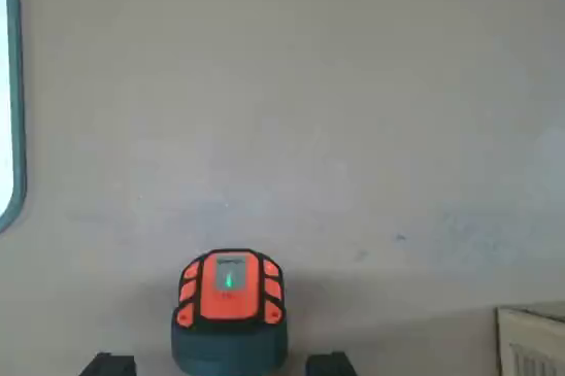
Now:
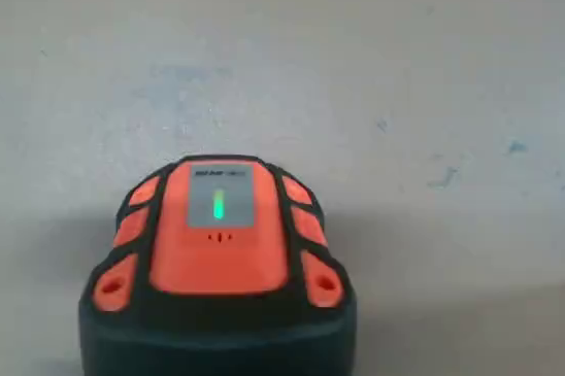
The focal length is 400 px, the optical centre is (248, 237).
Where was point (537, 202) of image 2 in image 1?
[416, 268]
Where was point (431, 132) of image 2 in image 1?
[349, 231]
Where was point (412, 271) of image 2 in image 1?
[344, 311]
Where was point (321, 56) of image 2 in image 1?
[284, 193]
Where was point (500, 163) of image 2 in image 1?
[391, 247]
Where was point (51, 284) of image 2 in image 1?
[138, 322]
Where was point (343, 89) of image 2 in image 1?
[298, 210]
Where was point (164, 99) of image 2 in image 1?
[200, 219]
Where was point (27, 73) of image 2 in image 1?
[129, 209]
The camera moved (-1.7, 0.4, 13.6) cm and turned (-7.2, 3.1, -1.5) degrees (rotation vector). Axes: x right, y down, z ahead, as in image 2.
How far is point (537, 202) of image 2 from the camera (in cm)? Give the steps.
Same point in image 1: (416, 268)
Lens distortion: small
Without the rotation = (416, 268) rotated by (7.2, -3.1, 1.5) degrees = (390, 222)
Shift in x = 390 - 537 = -147 px
Pixels from centre = 390 - 248 = 142 px
Depth = (focal length * move right - pixels from centre * move ahead) / shift = (400 * (-1.7) - 142 * 13.6) / (-147) = (-680 - 1931.2) / (-147) = -2611.2 / (-147) = 17.8 cm
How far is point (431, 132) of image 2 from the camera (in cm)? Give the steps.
Same point in image 1: (349, 231)
Lens distortion: small
Without the rotation = (349, 231) rotated by (7.2, -3.1, 1.5) degrees = (328, 183)
Shift in x = 328 - 431 = -103 px
Pixels from centre = 328 - 248 = 80 px
Depth = (focal length * move right - pixels from centre * move ahead) / shift = (400 * (-1.7) - 80 * 13.6) / (-103) = (-680 - 1088) / (-103) = -1768 / (-103) = 17.2 cm
